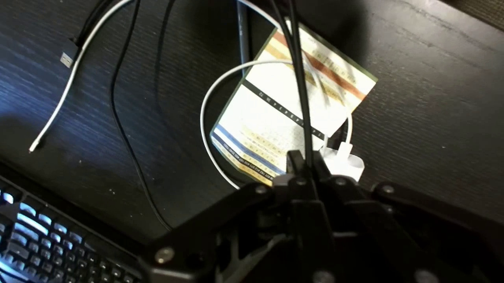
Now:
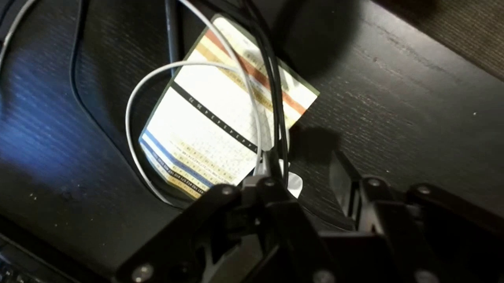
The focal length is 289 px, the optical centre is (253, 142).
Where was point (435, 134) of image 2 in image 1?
[489, 110]
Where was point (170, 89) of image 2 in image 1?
[241, 86]
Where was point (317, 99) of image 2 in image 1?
[376, 85]
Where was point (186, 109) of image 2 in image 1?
[257, 103]
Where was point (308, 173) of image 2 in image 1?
[367, 153]
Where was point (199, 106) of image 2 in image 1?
[268, 99]
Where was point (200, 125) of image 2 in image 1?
[269, 117]
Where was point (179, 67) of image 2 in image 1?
[250, 66]
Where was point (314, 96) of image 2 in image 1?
[373, 82]
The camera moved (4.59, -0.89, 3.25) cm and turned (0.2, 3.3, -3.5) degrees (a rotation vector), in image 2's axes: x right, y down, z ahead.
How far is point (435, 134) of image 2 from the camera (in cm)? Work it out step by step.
Match in image 1: (489, 110)
Lens distortion: small
Corrected for the turn = (489, 110) rotated by (-0.2, -3.3, 3.5) degrees = (464, 126)
Parallax in x = 464 - 435 = 29 px
Pixels from centre = 464 - 253 = 211 px
Depth = (focal length * move right - pixels from centre * move ahead) / parallax = (289 * 4.59 - 211 * 3.25) / 29 = (1326.51 - 685.75) / 29 = 640.76 / 29 = 22.1 cm
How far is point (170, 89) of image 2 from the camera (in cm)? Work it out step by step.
Match in image 1: (241, 86)
Lens distortion: small
Corrected for the turn = (241, 86) rotated by (-0.2, -3.3, 3.5) degrees = (228, 86)
Parallax in x = 228 - 170 = 58 px
Pixels from centre = 228 - 253 = -25 px
Depth = (focal length * move right - pixels from centre * move ahead) / parallax = (289 * 4.59 - (-25) * 3.25) / 58 = (1326.51 - (-81.25)) / 58 = 1407.76 / 58 = 24.3 cm
